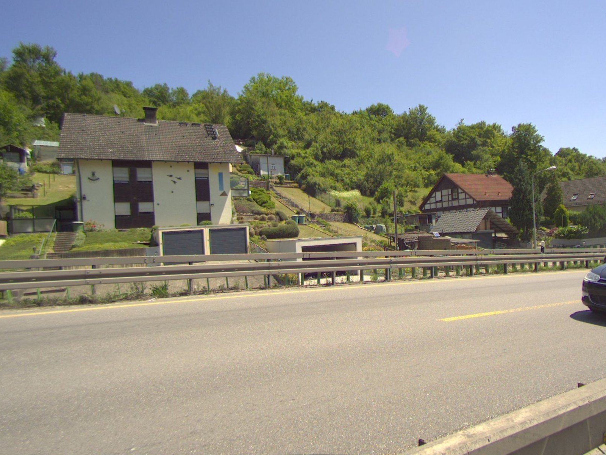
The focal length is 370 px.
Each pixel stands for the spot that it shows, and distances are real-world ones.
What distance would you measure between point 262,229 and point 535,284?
24961mm

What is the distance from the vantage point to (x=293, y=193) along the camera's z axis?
5340 cm

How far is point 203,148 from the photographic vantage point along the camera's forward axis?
34.7 meters

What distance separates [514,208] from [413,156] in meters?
42.3

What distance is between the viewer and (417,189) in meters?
67.9

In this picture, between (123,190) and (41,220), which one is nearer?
(41,220)

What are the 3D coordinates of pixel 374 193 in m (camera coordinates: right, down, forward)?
(10.88, -4.96, 56.25)

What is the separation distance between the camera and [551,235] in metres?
41.7

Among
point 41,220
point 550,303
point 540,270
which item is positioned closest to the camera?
point 550,303

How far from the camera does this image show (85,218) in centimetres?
2891

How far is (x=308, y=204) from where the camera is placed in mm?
48395

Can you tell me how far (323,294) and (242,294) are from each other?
1.88 meters

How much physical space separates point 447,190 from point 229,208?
29525mm

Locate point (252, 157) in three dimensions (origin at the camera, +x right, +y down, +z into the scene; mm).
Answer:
(-8501, -11350, 63967)

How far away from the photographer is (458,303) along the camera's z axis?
298 inches

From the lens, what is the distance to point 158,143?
111 feet

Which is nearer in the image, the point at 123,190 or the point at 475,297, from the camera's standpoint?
the point at 475,297

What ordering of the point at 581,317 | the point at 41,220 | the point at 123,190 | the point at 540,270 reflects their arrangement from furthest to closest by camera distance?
1. the point at 123,190
2. the point at 41,220
3. the point at 540,270
4. the point at 581,317

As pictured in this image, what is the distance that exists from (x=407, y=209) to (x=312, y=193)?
1382cm

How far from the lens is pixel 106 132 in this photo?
33.2m

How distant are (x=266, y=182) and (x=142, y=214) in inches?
856

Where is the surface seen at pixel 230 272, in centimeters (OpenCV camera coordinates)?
(-176, 106, 915)

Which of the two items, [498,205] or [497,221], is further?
[498,205]
